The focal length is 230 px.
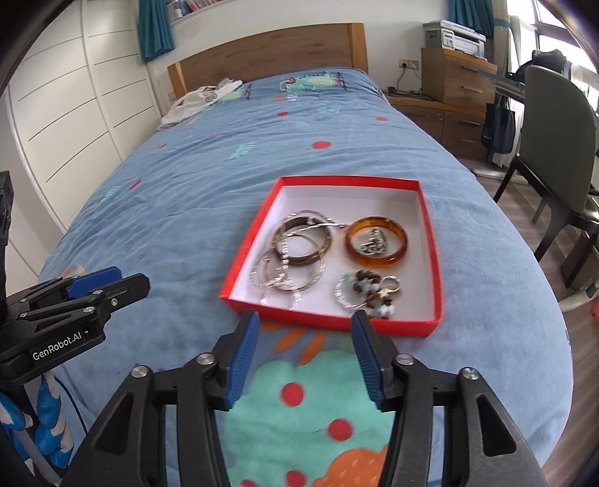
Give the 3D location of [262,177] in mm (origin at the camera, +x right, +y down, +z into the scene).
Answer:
(-78, -144, 405)

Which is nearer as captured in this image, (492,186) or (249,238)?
(249,238)

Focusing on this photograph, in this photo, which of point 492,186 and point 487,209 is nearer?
point 487,209

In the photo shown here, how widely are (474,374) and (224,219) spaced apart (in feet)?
1.139

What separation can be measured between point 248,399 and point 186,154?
2.252 feet

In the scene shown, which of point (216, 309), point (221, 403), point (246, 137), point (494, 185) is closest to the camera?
point (221, 403)

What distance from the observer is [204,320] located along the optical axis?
0.750ft

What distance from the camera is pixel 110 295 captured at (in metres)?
0.108

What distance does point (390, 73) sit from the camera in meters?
1.277

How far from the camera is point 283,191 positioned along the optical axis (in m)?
0.338

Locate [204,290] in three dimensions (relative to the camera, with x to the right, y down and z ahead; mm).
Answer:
(-119, 41, 253)

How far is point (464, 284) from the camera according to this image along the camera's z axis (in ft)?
0.674

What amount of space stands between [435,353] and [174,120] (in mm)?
1654

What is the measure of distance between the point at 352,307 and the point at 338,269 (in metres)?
0.050

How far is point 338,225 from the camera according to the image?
292 mm

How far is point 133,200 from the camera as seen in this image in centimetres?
45.7

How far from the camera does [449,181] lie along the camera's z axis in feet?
1.099
